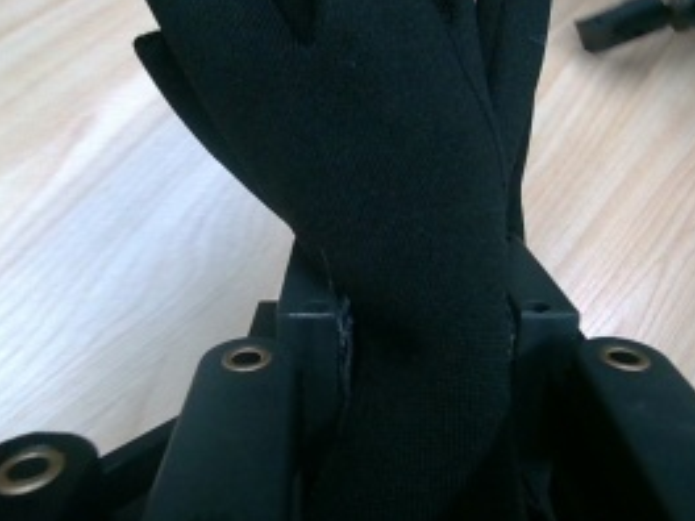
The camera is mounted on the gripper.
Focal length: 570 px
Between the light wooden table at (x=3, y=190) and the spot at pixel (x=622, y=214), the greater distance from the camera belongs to the spot at pixel (x=622, y=214).
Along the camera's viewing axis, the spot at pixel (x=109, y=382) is two hundred ten millimetres out.
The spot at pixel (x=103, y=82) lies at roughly two hundred fifty-five millimetres from the camera.
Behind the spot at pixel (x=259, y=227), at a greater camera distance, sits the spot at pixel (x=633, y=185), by forty-one millimetres.
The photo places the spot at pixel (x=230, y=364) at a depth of seventy-six millimetres.
